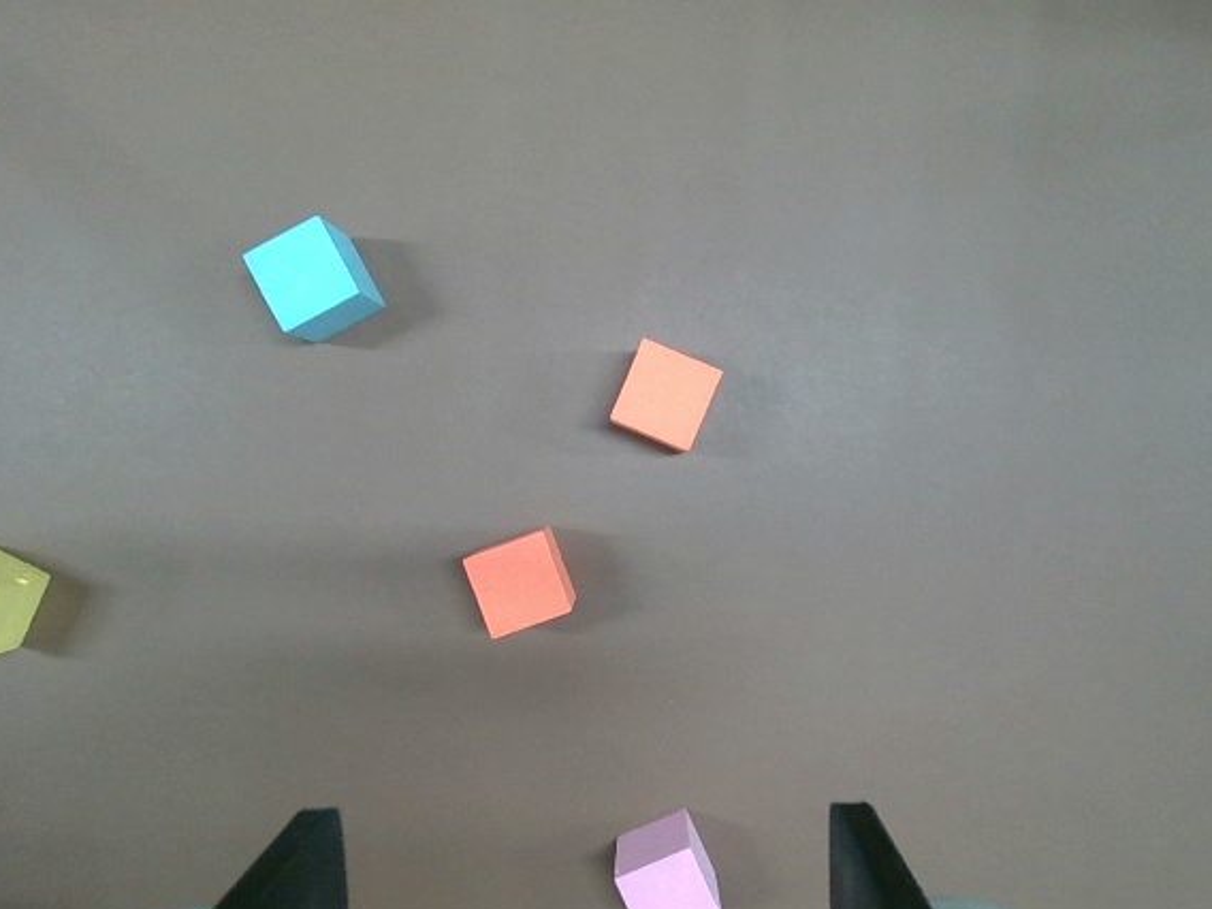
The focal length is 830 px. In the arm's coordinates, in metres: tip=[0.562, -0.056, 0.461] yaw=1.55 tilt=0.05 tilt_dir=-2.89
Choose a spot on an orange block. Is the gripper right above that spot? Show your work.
Orange block: pixel (668, 385)
Going straight down, the gripper lands at: (631, 553)
Offset right in the picture ≈ 0.028 m
Offset up in the picture ≈ 0.121 m
Picture right, in the arm's axes = (cos(yaw), sin(yaw)) = (cos(1.55), sin(1.55)) = (0.021, 1.000)
Picture up, in the arm's axes = (-sin(yaw), cos(yaw)) = (-1.000, 0.021)
Move = offset right · picture right + offset up · picture up = 0.028 · (0.021, 1.000) + 0.121 · (-1.000, 0.021) = (-0.120, 0.031) m
Target = tip + move = (0.562, -0.056) + (-0.120, 0.031) = (0.442, -0.025) m
Length of the move = √((-0.120)² + 0.031²) = 0.124 m
Lined up (within 0.02 m)? 0.124 ≥ 0.02, so no
